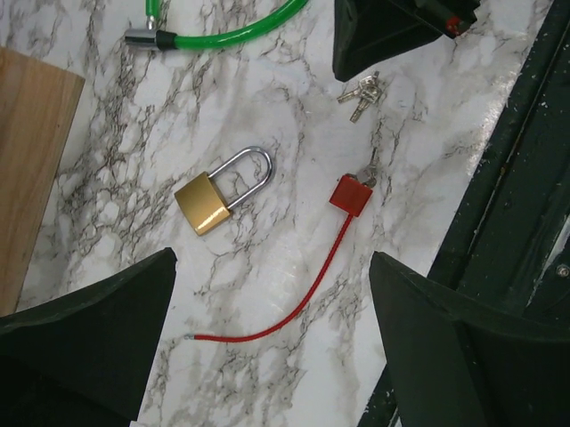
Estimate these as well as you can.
(1) What distance is the spot at pixel <66, 382> from the camera at?
A) 47 mm
B) 76 mm
Solution: B) 76 mm
(2) Find the depth of the spot at pixel <440, 29>.
A) 391 mm
B) 199 mm
Solution: B) 199 mm
(3) In this picture, how far from the camera is the spot at pixel <286, 80>?
A) 690 mm
B) 198 mm
C) 370 mm
D) 1289 mm
Solution: C) 370 mm
